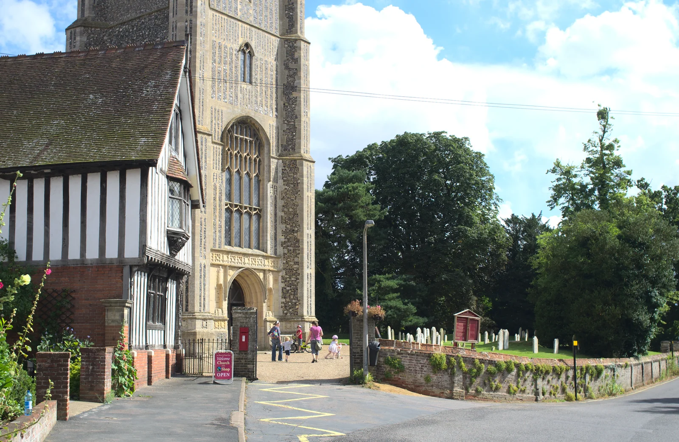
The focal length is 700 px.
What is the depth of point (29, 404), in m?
8.852
